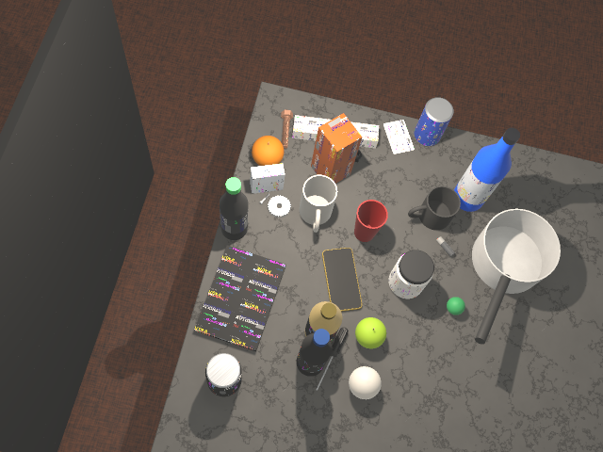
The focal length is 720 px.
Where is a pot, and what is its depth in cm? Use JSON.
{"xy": [514, 255], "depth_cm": 165.9}
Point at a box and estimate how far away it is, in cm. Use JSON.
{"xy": [335, 149], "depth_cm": 152.2}
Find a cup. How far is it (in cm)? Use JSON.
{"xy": [370, 217], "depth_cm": 163.2}
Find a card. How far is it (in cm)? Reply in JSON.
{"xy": [399, 137], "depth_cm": 175.6}
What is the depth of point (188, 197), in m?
2.44
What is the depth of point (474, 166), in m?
1.55
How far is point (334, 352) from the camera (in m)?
1.53
